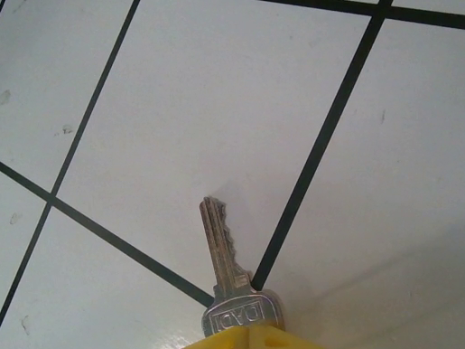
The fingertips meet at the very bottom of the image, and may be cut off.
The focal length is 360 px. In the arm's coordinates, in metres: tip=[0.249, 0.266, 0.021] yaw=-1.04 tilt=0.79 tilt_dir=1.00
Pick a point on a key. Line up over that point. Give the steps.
Key: pixel (238, 305)
Going straight down, the gripper lands at: (265, 340)
Gap right in the image: about -0.007 m
Gap up in the image: about 0.010 m
Image right, in the arm's axes = (cos(yaw), sin(yaw)) = (cos(-1.04), sin(-1.04)) = (0.506, -0.862)
Image up, in the arm's axes = (-sin(yaw), cos(yaw)) = (0.862, 0.506)
Move = gap right * image right + gap up * image up = -0.007 * (0.506, -0.862) + 0.010 * (0.862, 0.506) = (0.005, 0.011) m
New position = tip + move = (0.249, 0.266) + (0.005, 0.011) = (0.254, 0.277) m
Distance to move = sqrt(0.005^2 + 0.011^2) = 0.012 m
Already lined up (within 0.02 m)? 0.012 < 0.02, so yes
